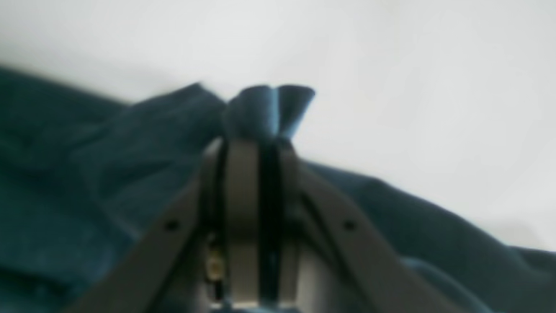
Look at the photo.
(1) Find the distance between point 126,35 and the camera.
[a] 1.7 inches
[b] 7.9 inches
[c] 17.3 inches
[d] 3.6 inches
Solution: [b] 7.9 inches
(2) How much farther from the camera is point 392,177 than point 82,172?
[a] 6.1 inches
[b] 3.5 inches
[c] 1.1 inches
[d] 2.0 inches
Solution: [c] 1.1 inches
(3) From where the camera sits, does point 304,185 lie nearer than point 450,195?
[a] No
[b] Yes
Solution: [b] Yes
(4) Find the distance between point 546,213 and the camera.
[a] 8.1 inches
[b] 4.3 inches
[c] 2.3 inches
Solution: [a] 8.1 inches
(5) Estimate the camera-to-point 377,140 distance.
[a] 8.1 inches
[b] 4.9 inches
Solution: [a] 8.1 inches
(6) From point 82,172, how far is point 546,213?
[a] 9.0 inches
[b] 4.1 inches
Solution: [a] 9.0 inches
